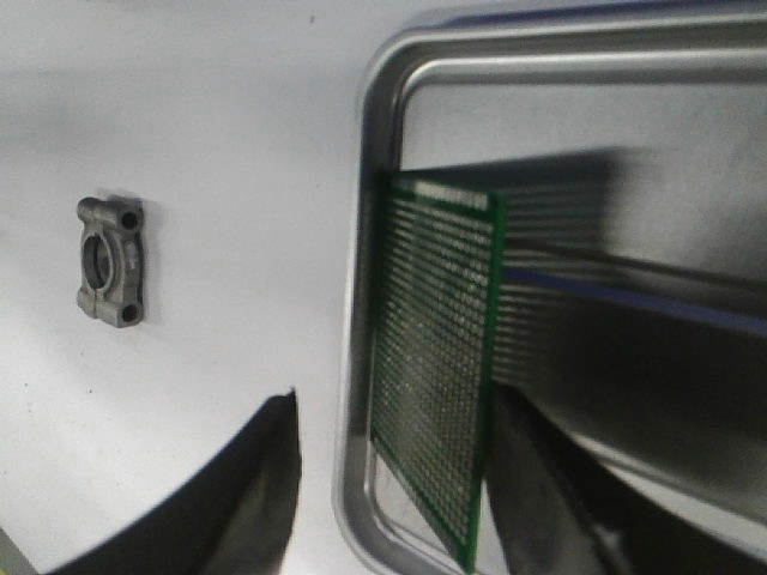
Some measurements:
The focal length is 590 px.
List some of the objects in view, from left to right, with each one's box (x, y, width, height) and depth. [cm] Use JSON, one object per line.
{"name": "gray metal bracket", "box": [77, 198, 67, 130], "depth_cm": 25.1}
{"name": "metal tray", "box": [334, 5, 433, 569], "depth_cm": 11.2}
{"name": "green mesh panel", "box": [370, 175, 136, 398], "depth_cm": 12.9}

